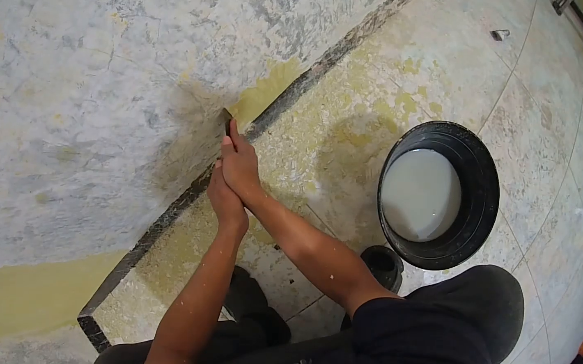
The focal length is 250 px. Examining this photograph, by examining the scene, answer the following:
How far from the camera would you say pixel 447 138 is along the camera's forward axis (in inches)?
15.68

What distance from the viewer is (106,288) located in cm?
69.3

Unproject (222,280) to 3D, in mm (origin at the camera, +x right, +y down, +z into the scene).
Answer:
(-105, 158, 366)

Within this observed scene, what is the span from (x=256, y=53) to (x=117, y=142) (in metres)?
0.257

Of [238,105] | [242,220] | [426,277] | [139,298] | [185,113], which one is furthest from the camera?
[139,298]

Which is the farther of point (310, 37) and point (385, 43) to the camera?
point (385, 43)

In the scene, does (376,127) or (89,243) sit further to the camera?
(376,127)

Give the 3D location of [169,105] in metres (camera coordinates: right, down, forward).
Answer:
(-0.174, -0.113, 0.322)

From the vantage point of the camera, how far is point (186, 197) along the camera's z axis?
0.621 meters

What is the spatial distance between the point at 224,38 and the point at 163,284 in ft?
2.447

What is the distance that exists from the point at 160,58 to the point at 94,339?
120.4cm

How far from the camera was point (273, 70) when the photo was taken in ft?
1.460

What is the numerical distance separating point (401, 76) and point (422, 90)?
69mm

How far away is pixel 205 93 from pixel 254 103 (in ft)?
0.488

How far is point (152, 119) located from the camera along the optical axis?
1.045 feet

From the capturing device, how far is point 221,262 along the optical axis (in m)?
0.370

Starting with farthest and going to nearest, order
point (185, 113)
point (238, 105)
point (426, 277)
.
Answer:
1. point (426, 277)
2. point (238, 105)
3. point (185, 113)

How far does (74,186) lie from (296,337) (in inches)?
25.29

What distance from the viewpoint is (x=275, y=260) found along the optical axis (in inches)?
24.87

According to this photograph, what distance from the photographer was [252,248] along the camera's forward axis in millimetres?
646

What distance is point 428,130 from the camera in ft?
1.242

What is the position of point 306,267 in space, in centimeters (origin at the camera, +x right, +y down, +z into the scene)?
(2.7, 13.8, 39.2)

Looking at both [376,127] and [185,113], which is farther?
[376,127]
